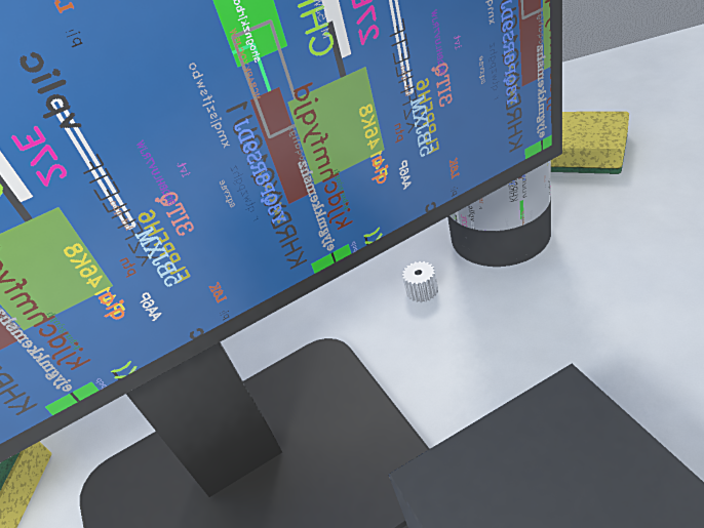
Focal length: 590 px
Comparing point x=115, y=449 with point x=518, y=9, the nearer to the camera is point x=518, y=9.
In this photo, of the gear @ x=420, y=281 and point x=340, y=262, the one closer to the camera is point x=340, y=262.
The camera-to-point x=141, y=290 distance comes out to 279 millimetres.
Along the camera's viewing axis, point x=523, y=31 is 309 millimetres out.
